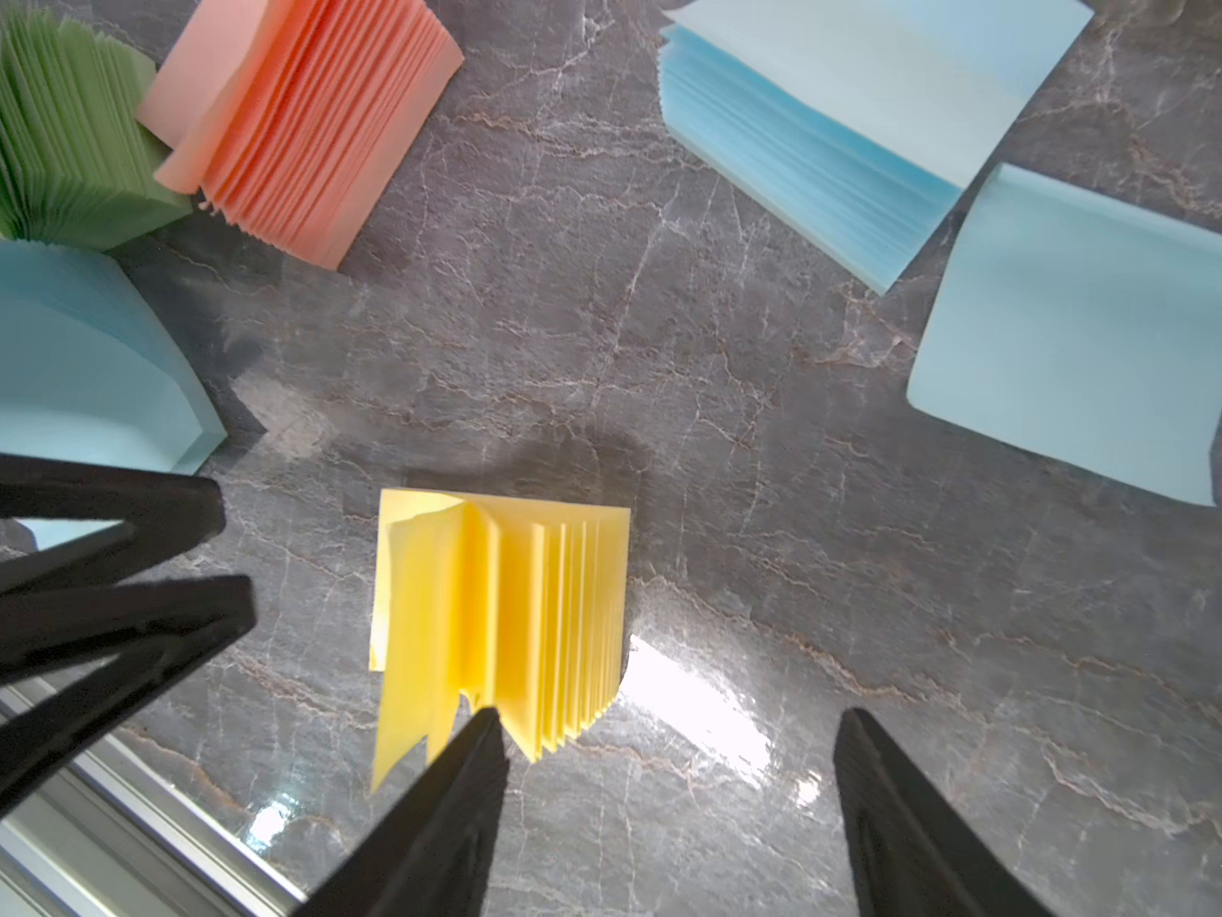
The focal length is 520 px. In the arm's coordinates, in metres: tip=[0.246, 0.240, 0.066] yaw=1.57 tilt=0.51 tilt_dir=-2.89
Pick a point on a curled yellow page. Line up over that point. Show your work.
Curled yellow page: at (502, 575)
Going straight down, the gripper lands at: (697, 631)
Error right in the picture: about -0.042 m
Error up in the picture: about 0.023 m
Picture right, in the arm's axes = (cos(yaw), sin(yaw)) = (cos(1.57), sin(1.57)) = (0.001, 1.000)
Picture up, in the arm's axes = (-sin(yaw), cos(yaw)) = (-1.000, 0.001)
Move = error right * picture right + error up * picture up = -0.042 * (0.001, 1.000) + 0.023 * (-1.000, 0.001) = (-0.023, -0.042) m
Goal = tip + move = (0.246, 0.240) + (-0.023, -0.042) = (0.223, 0.198) m
Length of the move = sqrt((-0.023)^2 + (-0.042)^2) = 0.048 m
Lined up already (within 0.02 m)? 0.048 >= 0.02, so no
